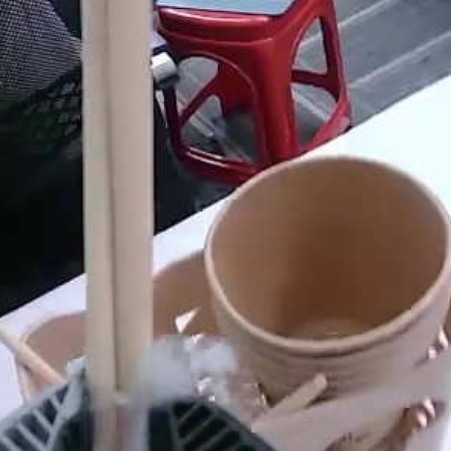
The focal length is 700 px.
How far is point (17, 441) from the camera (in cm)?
11.2
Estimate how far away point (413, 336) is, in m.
0.204
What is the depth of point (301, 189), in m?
0.247
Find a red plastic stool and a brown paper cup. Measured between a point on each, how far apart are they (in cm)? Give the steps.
Red plastic stool: at (252, 46), depth ≈ 111.9 cm
Brown paper cup: at (330, 252), depth ≈ 26.3 cm
Difference in the image plane ≈ 35.3 cm
Depth difference = 111.9 − 26.3 = 85.6 cm
Total distance = √(difference in the image plane² + depth difference²) = √(35.3² + 85.6²) = 92.6 cm
